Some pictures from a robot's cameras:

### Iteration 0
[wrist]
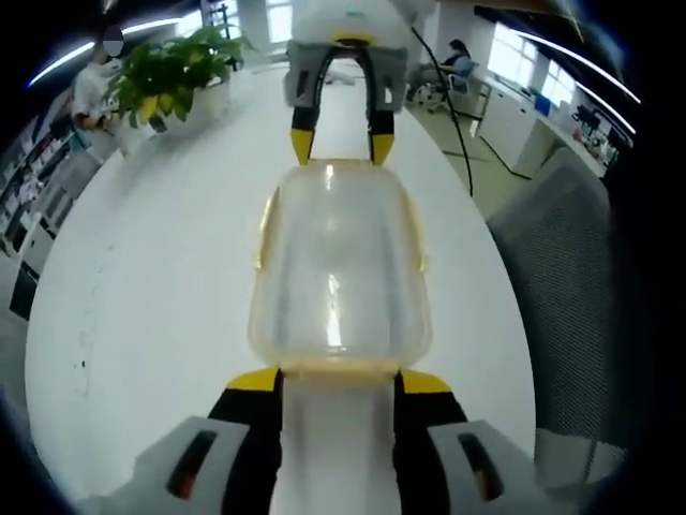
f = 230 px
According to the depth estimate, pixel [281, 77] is 69.6 cm from the camera.
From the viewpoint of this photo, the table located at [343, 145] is 34.5 cm away.
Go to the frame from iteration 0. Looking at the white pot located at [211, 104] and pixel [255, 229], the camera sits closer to pixel [255, 229].

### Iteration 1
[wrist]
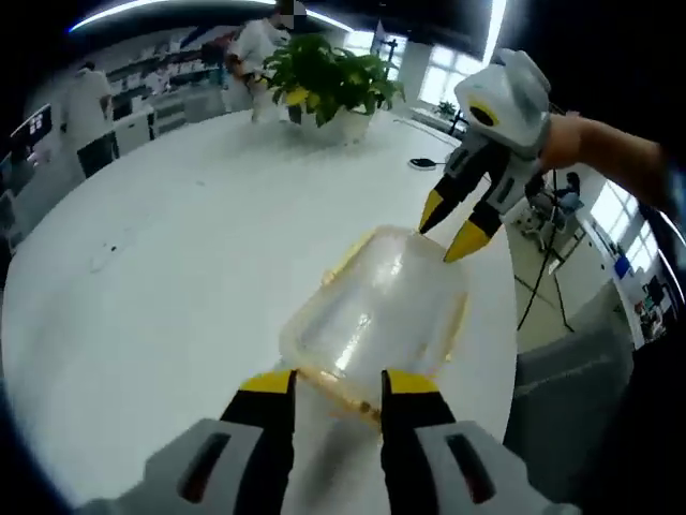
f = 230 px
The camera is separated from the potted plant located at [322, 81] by 40.8 cm.

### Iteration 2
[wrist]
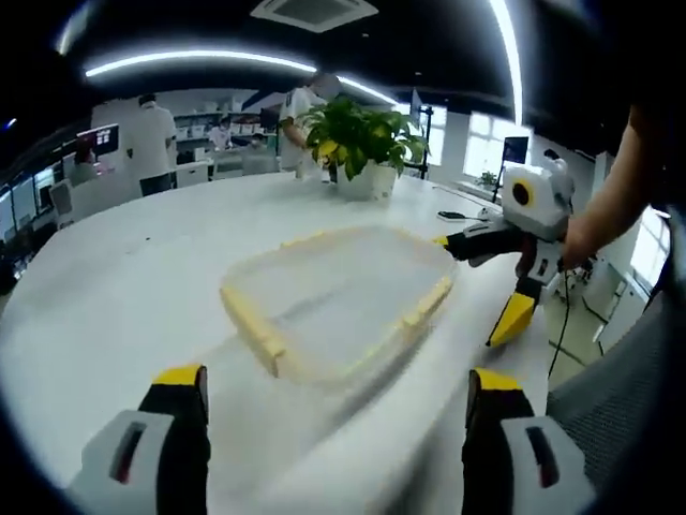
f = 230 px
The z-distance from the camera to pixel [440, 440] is 10.8 cm.
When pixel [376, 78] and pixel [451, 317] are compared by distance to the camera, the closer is pixel [451, 317].
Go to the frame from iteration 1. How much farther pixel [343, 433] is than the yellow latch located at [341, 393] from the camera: 3.8 cm.
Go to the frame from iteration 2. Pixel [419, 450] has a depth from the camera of 10.3 cm.
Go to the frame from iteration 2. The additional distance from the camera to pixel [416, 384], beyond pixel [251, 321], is 5.1 cm.
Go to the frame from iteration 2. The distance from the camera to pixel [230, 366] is 14.7 cm.
